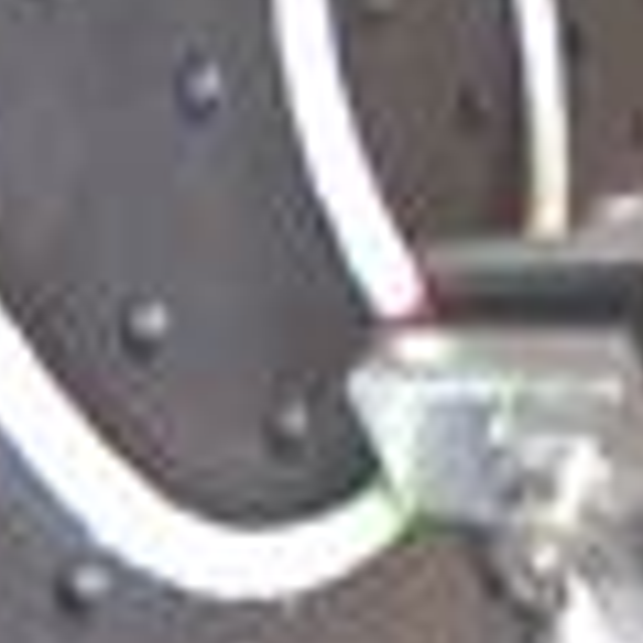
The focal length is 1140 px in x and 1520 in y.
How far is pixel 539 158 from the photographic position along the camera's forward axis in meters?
0.192

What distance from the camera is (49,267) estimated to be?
5.03 inches

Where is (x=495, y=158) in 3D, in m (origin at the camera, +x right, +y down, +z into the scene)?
(0.029, -0.020, 0.186)

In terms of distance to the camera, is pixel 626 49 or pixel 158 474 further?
pixel 626 49

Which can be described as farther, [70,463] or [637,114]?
[637,114]

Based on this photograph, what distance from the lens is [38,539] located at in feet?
0.410

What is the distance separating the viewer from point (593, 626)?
195mm

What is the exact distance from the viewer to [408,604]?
167 mm

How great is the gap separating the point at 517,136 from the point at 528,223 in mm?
11

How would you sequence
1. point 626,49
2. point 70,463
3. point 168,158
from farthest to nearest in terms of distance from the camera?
point 626,49
point 168,158
point 70,463

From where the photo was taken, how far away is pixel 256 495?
0.147 m

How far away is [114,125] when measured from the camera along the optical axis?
0.442 ft

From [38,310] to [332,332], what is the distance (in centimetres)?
4.6

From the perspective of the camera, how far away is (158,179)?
13.9 cm

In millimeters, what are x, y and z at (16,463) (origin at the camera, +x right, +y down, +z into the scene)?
(-34, 12, 123)

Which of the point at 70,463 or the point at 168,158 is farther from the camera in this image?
the point at 168,158

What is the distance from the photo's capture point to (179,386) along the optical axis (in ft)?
0.458

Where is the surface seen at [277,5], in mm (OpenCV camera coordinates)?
(-6, -32, 154)

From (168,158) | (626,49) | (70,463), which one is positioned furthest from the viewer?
(626,49)

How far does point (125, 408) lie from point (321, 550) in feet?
0.096

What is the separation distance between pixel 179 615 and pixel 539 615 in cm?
7.6

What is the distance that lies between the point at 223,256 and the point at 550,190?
0.229ft
